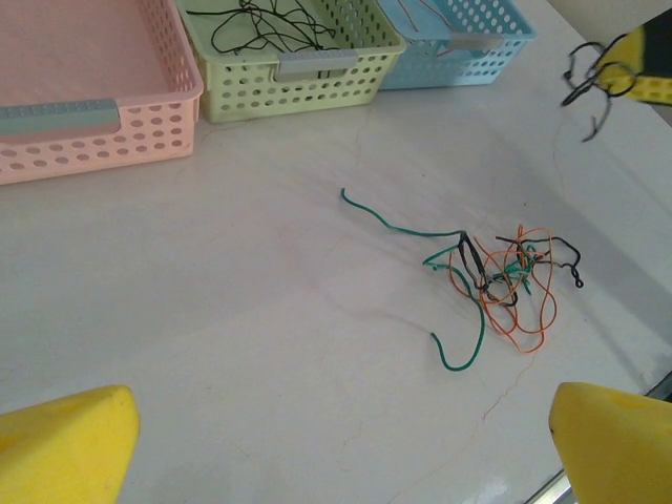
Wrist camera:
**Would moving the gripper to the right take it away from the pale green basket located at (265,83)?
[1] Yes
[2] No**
[1]

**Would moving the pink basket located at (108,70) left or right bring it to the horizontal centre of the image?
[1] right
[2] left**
[1]

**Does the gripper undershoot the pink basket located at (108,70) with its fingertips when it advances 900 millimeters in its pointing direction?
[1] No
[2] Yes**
[1]

